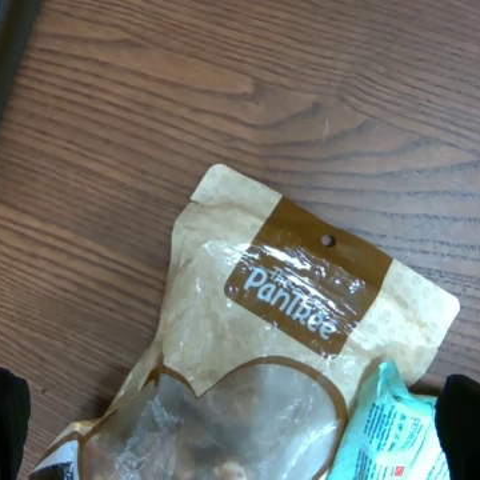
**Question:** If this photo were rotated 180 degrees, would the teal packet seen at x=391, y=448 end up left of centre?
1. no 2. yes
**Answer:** 2

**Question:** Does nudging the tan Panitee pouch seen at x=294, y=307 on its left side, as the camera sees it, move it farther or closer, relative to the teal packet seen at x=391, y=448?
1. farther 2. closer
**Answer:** 2

